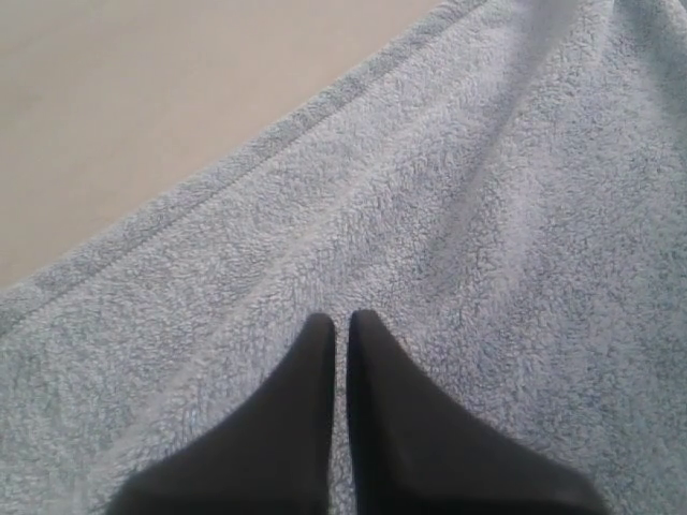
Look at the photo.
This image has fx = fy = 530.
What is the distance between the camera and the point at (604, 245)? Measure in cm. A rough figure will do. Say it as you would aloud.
twenty-four centimetres
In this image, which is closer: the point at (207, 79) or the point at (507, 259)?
the point at (507, 259)
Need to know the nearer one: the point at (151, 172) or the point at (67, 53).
the point at (151, 172)
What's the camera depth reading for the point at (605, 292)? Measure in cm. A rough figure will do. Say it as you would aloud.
twenty-two centimetres
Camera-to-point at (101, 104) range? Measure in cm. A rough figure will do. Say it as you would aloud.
twenty-nine centimetres
